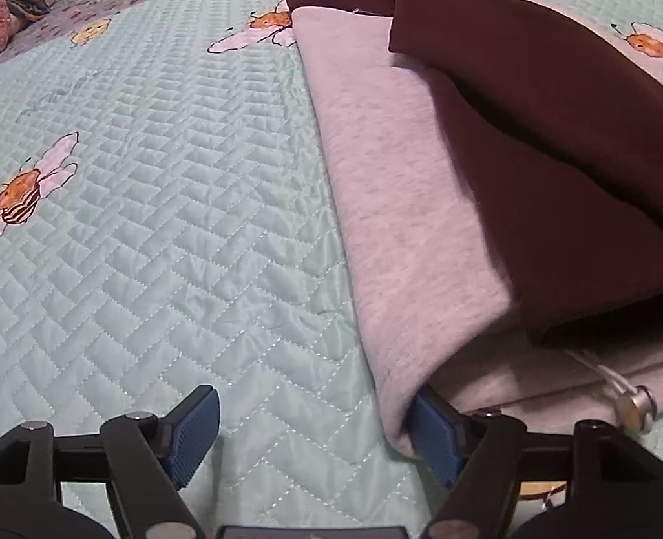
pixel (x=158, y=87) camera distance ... 40.6 cm.
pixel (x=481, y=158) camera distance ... 20.6 cm.
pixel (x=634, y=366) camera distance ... 13.9 cm.
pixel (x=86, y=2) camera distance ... 99.8 cm.
